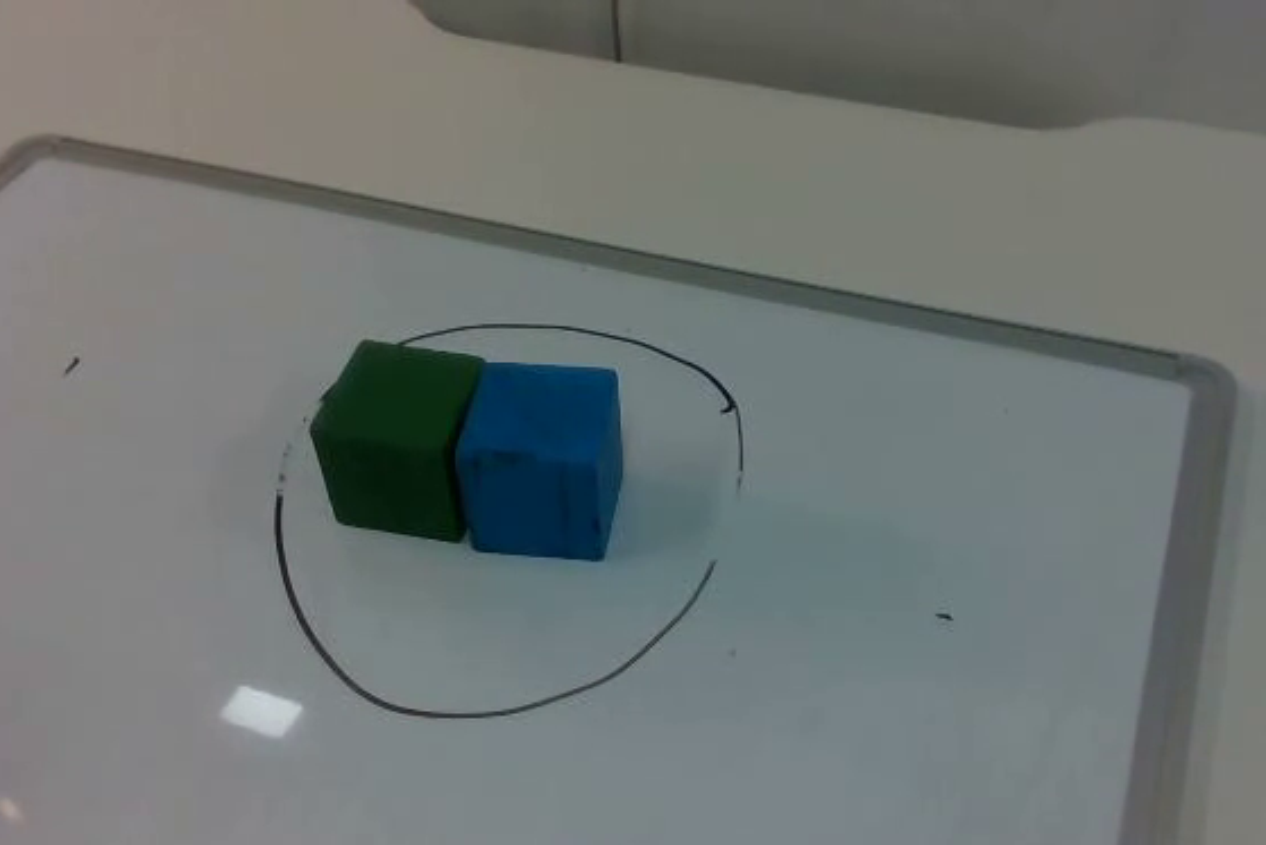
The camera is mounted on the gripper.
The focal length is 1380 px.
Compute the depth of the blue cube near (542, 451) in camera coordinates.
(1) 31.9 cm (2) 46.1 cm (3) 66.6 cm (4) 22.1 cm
2
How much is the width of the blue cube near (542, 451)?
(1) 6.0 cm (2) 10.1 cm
1
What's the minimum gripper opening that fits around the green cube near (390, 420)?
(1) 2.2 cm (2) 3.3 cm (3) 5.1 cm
3
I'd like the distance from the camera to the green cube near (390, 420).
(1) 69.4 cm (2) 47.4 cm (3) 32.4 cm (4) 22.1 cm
2
